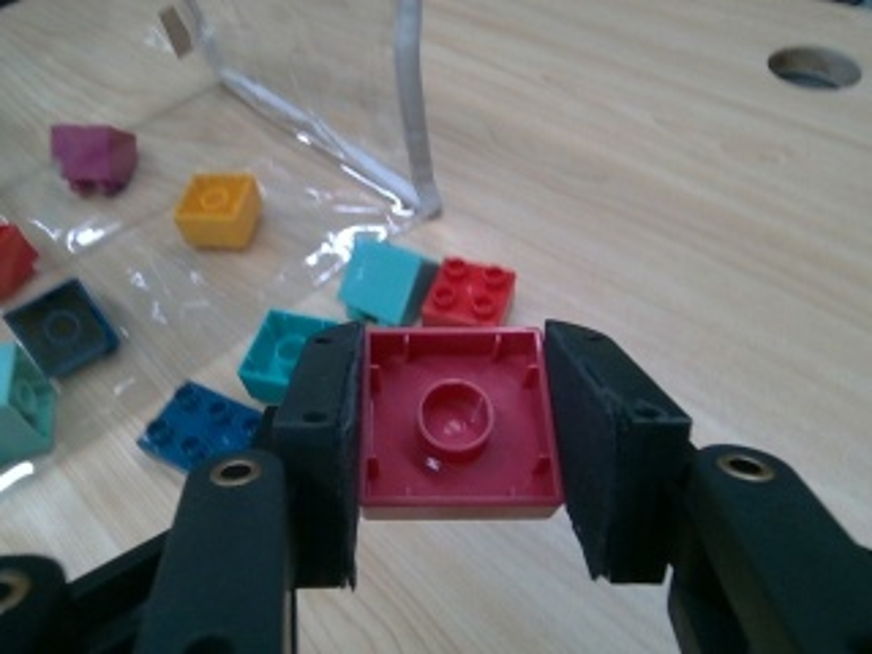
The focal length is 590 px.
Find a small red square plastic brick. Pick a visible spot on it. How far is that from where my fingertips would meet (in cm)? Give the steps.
Where the fingertips would meet: at (449, 362), depth ~ 11.2 cm
Small red square plastic brick: at (456, 453), depth ~ 9.1 cm
Ahead = object depth - fingertip depth = 9.1 - 11.2 = -2.1 cm
Right of the fingertips ~ -0.1 cm
Down from the fingertips ~ 1.3 cm
Total distance = sqrt(ahead**2 + right**2 + down**2) = sqrt((-2.1)**2 + (-0.1)**2 + 1.3**2) = 2.5 cm
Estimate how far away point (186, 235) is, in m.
0.284
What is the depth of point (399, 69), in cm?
22.6
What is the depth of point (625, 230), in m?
0.279
